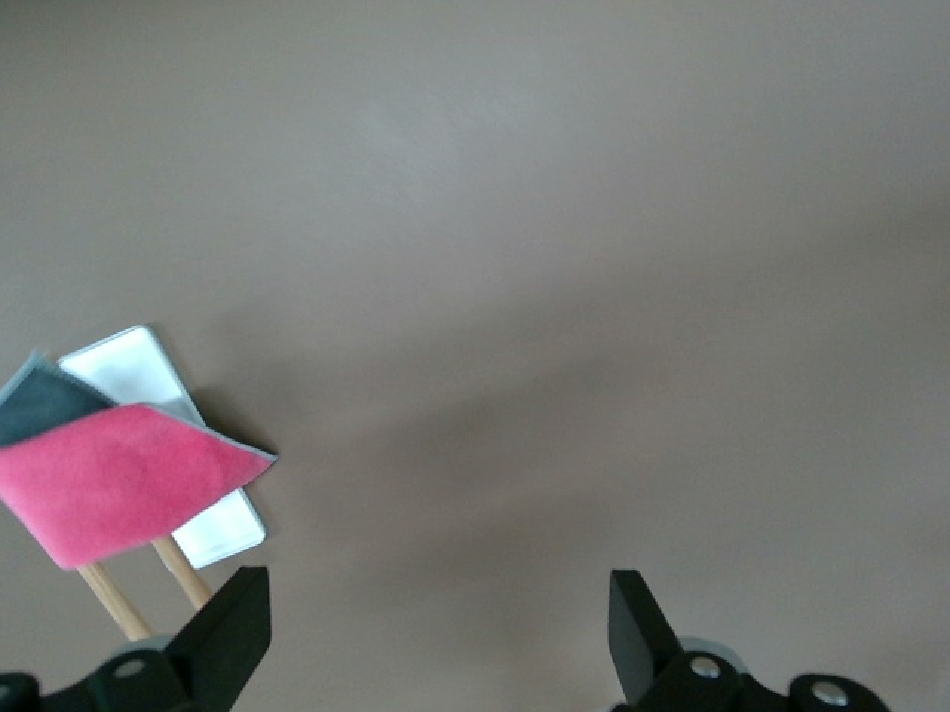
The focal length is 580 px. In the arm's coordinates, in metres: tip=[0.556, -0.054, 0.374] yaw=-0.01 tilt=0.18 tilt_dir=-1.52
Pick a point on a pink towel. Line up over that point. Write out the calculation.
Pink towel: pixel (100, 485)
Going straight down, the gripper lands at: (463, 319)
Error right in the picture ≈ -0.276 m
Error up in the picture ≈ -0.098 m
Picture right, in the arm's axes = (cos(yaw), sin(yaw)) = (cos(-0.01), sin(-0.01)) = (1.000, -0.010)
Picture up, in the arm's axes = (-sin(yaw), cos(yaw)) = (0.010, 1.000)
Move = error right · picture right + error up · picture up = -0.276 · (1.000, -0.010) + (-0.098) · (0.010, 1.000) = (-0.277, -0.095) m
Goal = tip + move = (0.556, -0.054) + (-0.277, -0.095) = (0.279, -0.149) m
Length of the move = √((-0.277)² + (-0.095)²) = 0.293 m
Already lined up (within 0.02 m)? 0.293 ≥ 0.02, so no
